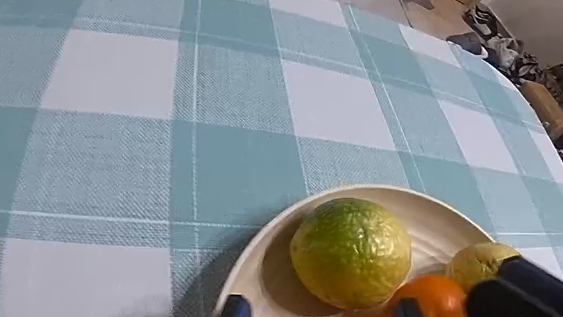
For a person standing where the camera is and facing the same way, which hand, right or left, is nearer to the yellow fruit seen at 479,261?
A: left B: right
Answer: B: right
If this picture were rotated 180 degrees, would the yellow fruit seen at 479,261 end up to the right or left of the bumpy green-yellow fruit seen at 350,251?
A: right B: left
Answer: B: left
